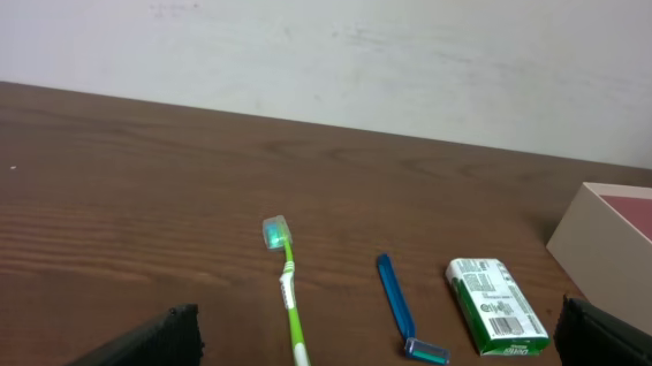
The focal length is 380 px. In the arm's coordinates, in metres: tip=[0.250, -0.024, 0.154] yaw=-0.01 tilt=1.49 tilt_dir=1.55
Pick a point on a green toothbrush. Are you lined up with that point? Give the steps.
Green toothbrush: at (288, 297)
Going straight down, the gripper lands: below the image
Offset right in the image ≈ -0.030 m
Offset up in the image ≈ 0.143 m
Image right, in the arm's axes = (cos(yaw), sin(yaw)) = (cos(-0.01), sin(-0.01)) = (1.000, -0.010)
Image up, in the arm's axes = (-sin(yaw), cos(yaw)) = (0.010, 1.000)
Move = offset right × image right + offset up × image up = -0.030 × (1.000, -0.010) + 0.143 × (0.010, 1.000) = (-0.029, 0.143) m
Target = tip + move = (0.250, -0.024) + (-0.029, 0.143) = (0.221, 0.119) m
Length of the move = √((-0.029)² + 0.143²) = 0.146 m
Lined up (within 0.02 m)? 0.146 ≥ 0.02, so no
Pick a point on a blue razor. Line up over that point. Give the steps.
Blue razor: at (395, 306)
Going straight down, the gripper lands: below the image
Offset right in the image ≈ 0.056 m
Offset up in the image ≈ 0.151 m
Image right, in the arm's axes = (cos(yaw), sin(yaw)) = (cos(-0.01), sin(-0.01)) = (1.000, -0.010)
Image up, in the arm's axes = (-sin(yaw), cos(yaw)) = (0.010, 1.000)
Move = offset right × image right + offset up × image up = 0.056 × (1.000, -0.010) + 0.151 × (0.010, 1.000) = (0.058, 0.150) m
Target = tip + move = (0.250, -0.024) + (0.058, 0.150) = (0.308, 0.126) m
Length of the move = √(0.058² + 0.150²) = 0.161 m
Lined up already (within 0.02 m)? 0.161 ≥ 0.02, so no
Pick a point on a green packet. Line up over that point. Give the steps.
Green packet: at (495, 306)
Going straight down, the gripper lands: below the image
Offset right in the image ≈ 0.136 m
Offset up in the image ≈ 0.147 m
Image right, in the arm's axes = (cos(yaw), sin(yaw)) = (cos(-0.01), sin(-0.01)) = (1.000, -0.010)
Image up, in the arm's axes = (-sin(yaw), cos(yaw)) = (0.010, 1.000)
Move = offset right × image right + offset up × image up = 0.136 × (1.000, -0.010) + 0.147 × (0.010, 1.000) = (0.137, 0.146) m
Target = tip + move = (0.250, -0.024) + (0.137, 0.146) = (0.387, 0.122) m
Length of the move = √(0.137² + 0.146²) = 0.200 m
Lined up already (within 0.02 m)? 0.200 ≥ 0.02, so no
